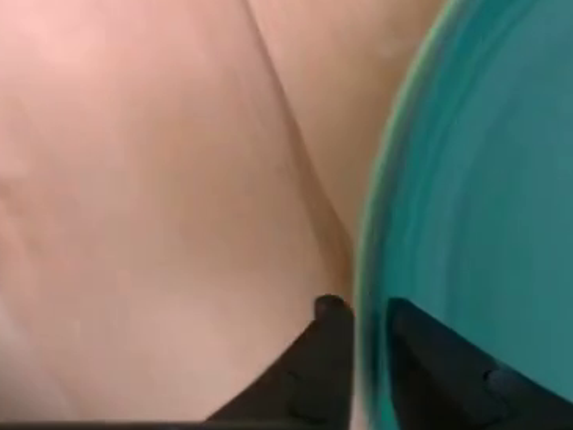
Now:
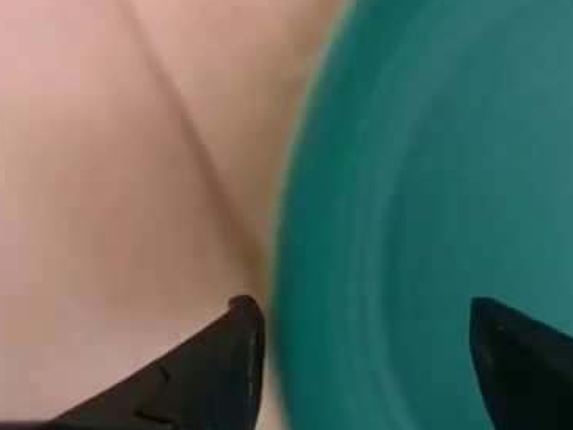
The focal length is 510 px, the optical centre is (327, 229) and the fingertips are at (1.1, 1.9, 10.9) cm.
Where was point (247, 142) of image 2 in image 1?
[332, 115]
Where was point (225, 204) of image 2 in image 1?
[312, 180]
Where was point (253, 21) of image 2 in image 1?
out of view
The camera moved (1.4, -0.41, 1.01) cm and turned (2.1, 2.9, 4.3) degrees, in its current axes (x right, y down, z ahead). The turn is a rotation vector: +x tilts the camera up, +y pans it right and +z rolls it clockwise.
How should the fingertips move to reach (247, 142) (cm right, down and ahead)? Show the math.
Same point in image 1: (332, 115)
Lens distortion: small
Without the rotation = (332, 115) rotated by (-2.1, -2.9, -4.3) degrees = (298, 135)
Parallax in x = 298 − 247 = 51 px
Pixels from centre = 298 − 327 = -29 px
Depth = (focal length × move right − pixels from centre × move ahead) / parallax = (510 × 1.4 − (-29) × 1.01) / 51 = (714 − (-29.29)) / 51 = 743.29 / 51 = 14.6 cm
Right of the camera = (x − centre x) × depth / focal length = (247 − 327) × 14.6 / 510 = -2.3 cm
Down from the camera = (y − centre y) × depth / focal length = (142 − 229) × 14.6 / 510 = -2.5 cm
From the fingertips = (right, down, depth) − fingertips = (-2.3, -2.5, 14.6) − (1.1, 1.9, 10.9) = (-3.4, -4.4, 3.7) cm
Between the fingers? no
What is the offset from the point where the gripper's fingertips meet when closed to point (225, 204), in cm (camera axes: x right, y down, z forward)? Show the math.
Same point in image 1: (312, 180)
Lens distortion: small
Without the rotation = (312, 180) rotated by (-2.1, -2.9, -4.3) degrees = (283, 201)
Parallax in x = 283 − 225 = 58 px
Pixels from centre = 283 − 327 = -44 px
Depth = (focal length × move right − pixels from centre × move ahead) / parallax = (510 × 1.4 − (-44) × 1.01) / 58 = (714 − (-44.44)) / 58 = 758.44 / 58 = 13.1 cm
Right of the camera = (x − centre x) × depth / focal length = (225 − 327) × 13.1 / 510 = -2.6 cm
Down from the camera = (y − centre y) × depth / focal length = (204 − 229) × 13.1 / 510 = -0.6 cm
From the fingertips = (right, down, depth) − fingertips = (-2.6, -0.6, 13.1) − (1.1, 1.9, 10.9) = (-3.7, -2.5, 2.2) cm
Between the fingers? no
